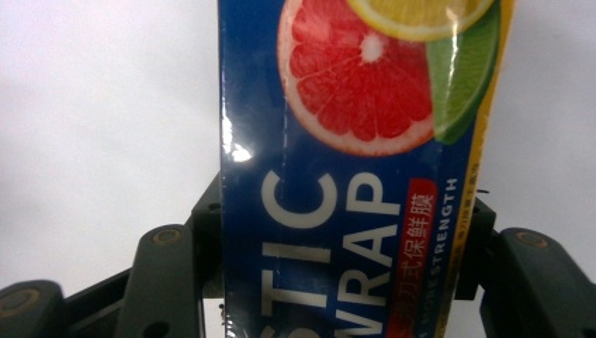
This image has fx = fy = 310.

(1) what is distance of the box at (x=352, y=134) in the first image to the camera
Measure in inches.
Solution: I'd estimate 2.5 inches.
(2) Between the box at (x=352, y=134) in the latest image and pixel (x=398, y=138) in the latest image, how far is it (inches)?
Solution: 0.4 inches
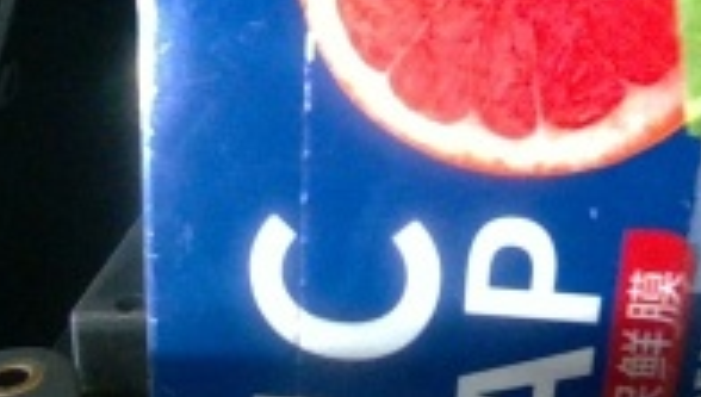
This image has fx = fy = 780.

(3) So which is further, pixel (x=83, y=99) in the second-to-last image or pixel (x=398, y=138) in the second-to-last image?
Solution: The more distant is pixel (x=83, y=99) in the second-to-last image.
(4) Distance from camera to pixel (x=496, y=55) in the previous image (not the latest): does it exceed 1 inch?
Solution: Yes
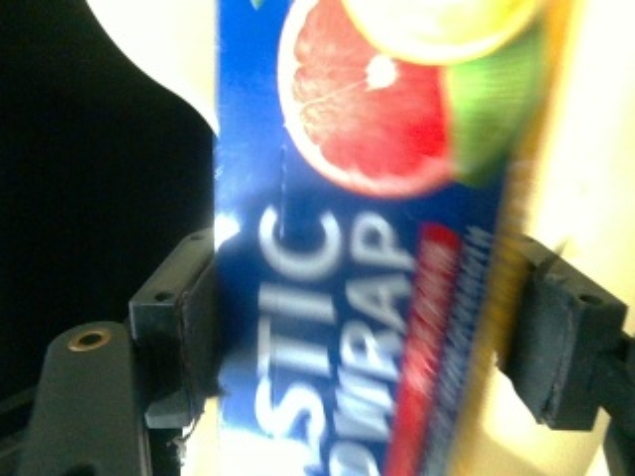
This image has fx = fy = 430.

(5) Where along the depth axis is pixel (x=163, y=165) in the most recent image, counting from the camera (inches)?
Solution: Maybe 32.3 inches.
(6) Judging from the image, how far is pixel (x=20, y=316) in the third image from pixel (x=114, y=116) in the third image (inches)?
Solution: Just about 15.9 inches.
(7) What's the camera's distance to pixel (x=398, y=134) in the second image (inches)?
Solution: It's 2.5 inches away.
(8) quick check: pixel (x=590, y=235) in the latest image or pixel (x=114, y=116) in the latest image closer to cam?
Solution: I'd say pixel (x=590, y=235) in the latest image.
